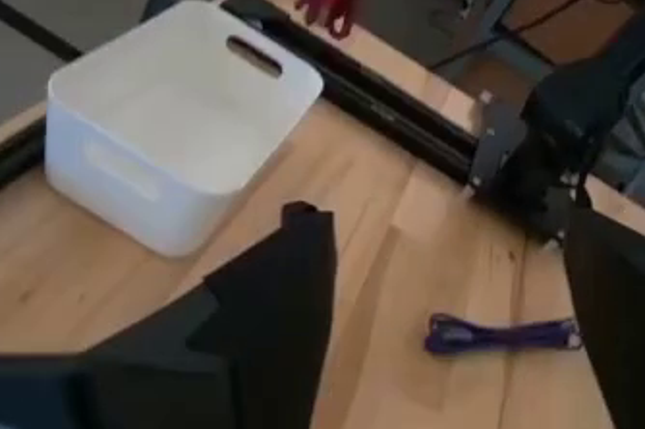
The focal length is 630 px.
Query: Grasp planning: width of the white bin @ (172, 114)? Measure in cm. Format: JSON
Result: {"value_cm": 16.0}
